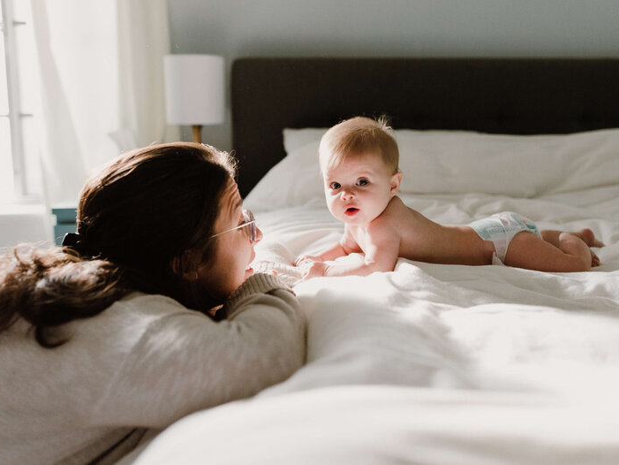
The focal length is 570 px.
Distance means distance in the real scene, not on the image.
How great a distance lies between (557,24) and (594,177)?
1.11 meters

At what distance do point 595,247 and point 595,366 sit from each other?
3.10 feet

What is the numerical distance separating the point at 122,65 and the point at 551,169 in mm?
2029

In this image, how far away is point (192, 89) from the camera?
2.61 metres

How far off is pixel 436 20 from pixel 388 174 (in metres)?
1.89

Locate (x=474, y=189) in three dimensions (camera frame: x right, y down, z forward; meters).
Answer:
(0.66, -0.17, 2.27)

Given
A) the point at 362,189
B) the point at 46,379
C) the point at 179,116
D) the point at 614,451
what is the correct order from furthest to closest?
the point at 179,116 > the point at 362,189 > the point at 46,379 > the point at 614,451

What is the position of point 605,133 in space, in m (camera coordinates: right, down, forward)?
(1.25, -0.42, 2.41)

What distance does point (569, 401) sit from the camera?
63cm

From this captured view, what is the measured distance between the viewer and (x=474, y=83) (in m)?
2.79

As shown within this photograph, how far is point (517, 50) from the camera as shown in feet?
9.72

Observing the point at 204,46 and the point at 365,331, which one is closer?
the point at 365,331

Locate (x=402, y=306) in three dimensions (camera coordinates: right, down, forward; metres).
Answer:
(0.15, 0.12, 0.91)

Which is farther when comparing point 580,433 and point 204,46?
point 204,46

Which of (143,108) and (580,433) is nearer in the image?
(580,433)

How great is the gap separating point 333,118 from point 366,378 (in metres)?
2.31

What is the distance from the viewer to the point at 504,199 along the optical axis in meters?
2.11

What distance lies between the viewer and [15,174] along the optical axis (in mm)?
3025

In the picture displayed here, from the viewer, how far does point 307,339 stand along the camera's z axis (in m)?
0.84

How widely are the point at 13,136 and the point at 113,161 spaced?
2.54m

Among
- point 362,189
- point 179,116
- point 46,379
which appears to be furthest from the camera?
point 179,116

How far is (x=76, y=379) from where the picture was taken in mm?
664

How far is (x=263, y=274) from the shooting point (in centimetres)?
94
